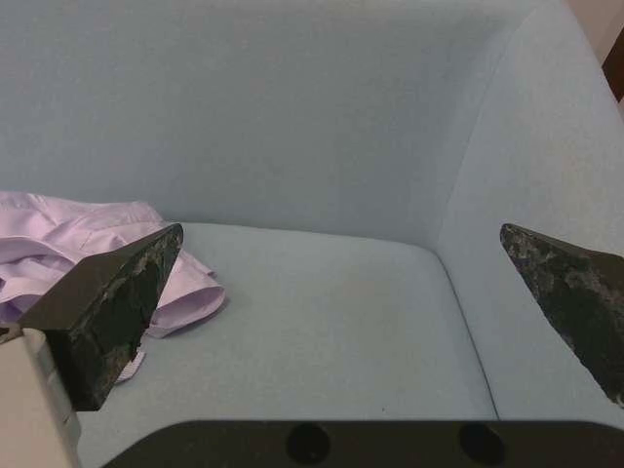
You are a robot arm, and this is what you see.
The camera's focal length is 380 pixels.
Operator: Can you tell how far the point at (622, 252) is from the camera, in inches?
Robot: Maybe 10.3 in.
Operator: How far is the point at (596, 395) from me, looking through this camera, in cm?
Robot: Maybe 27.3 cm.
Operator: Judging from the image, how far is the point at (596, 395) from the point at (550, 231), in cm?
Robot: Around 13.0 cm, point to point.
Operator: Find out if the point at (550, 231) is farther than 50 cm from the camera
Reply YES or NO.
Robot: NO
